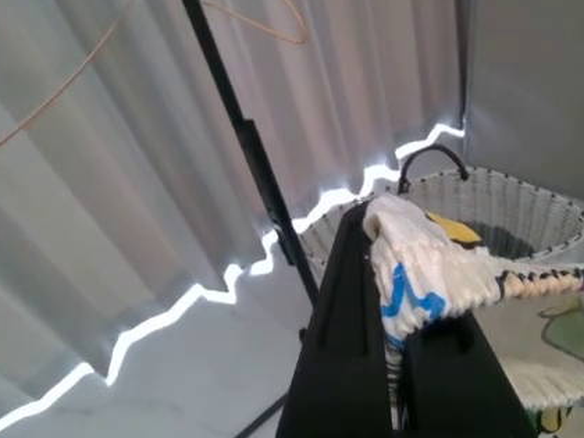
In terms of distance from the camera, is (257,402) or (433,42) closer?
(257,402)

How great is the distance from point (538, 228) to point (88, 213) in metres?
1.024

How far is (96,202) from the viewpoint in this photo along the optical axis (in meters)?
1.150

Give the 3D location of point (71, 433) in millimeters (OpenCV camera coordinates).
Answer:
(-574, 564, 1235)

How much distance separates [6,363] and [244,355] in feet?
1.900

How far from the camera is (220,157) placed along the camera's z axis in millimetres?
1291

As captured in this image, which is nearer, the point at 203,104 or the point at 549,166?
the point at 203,104

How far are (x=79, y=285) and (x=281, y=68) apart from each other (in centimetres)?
79.0

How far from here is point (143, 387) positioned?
1.284 m

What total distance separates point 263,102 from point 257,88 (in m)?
0.043

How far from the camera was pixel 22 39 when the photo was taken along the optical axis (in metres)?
0.930

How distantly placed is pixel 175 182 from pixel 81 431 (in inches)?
27.55

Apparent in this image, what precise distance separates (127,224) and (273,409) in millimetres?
603

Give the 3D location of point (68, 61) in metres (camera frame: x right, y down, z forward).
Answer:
(-0.458, -0.326, 0.988)

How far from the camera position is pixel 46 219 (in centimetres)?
110.3

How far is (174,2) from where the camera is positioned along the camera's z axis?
1.057 meters

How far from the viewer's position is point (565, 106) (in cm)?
128.5

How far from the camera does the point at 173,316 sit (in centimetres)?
140.3

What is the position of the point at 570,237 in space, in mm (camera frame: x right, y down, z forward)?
(511, 33, 777)

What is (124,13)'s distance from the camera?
0.991 meters

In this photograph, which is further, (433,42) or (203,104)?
(433,42)
